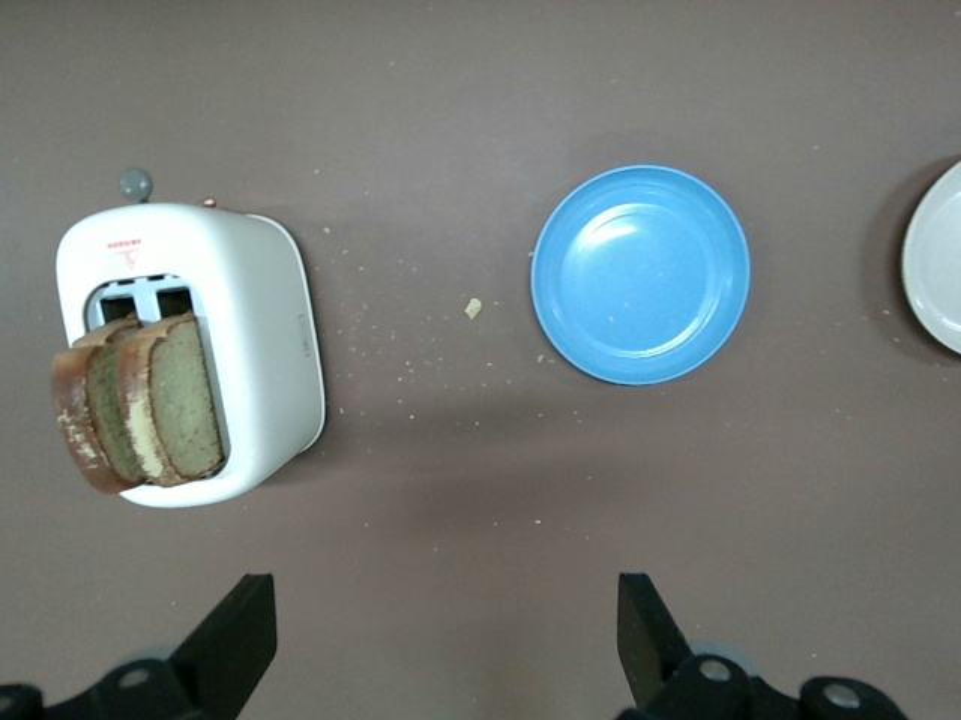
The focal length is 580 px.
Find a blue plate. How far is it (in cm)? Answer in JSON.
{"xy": [641, 261], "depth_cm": 54.2}
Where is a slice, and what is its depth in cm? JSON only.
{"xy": [161, 368], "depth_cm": 36.0}
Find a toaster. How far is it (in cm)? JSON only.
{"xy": [155, 261], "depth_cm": 39.9}
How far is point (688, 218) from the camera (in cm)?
53.1
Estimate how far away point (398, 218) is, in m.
0.550
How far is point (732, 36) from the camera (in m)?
0.519
